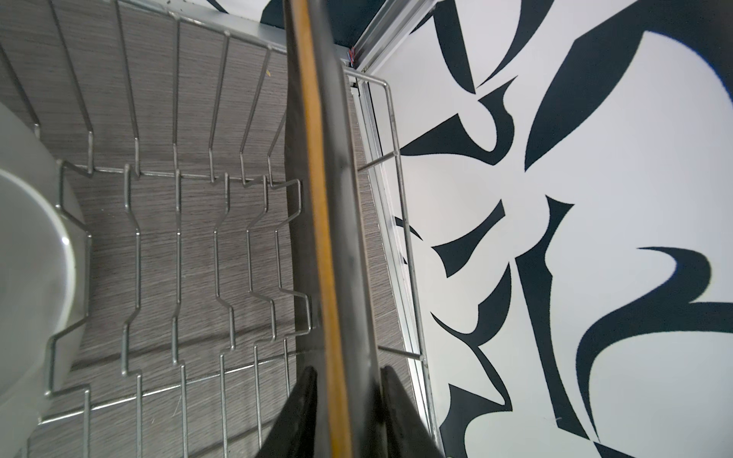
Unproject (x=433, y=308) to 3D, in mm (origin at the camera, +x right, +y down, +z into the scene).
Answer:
(121, 105, 375)

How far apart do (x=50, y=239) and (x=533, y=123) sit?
1.195 feet

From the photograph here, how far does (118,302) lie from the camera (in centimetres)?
19.3

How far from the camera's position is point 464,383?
346 mm

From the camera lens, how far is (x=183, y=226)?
0.731ft

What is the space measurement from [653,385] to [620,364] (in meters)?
0.020

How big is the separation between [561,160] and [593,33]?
9.1 cm

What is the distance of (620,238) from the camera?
203 millimetres

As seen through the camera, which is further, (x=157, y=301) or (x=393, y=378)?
(x=157, y=301)

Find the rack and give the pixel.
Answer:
(175, 174)

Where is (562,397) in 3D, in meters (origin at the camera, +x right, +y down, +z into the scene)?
(0.209, 0.152, 0.251)

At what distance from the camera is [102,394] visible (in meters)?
0.180

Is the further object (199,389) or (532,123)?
(532,123)

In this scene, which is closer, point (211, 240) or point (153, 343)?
point (153, 343)

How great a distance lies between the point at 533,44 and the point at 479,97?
5.8cm

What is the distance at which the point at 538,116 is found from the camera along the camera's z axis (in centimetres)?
23.7

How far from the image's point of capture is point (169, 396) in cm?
20.0

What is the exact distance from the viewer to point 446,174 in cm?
32.6
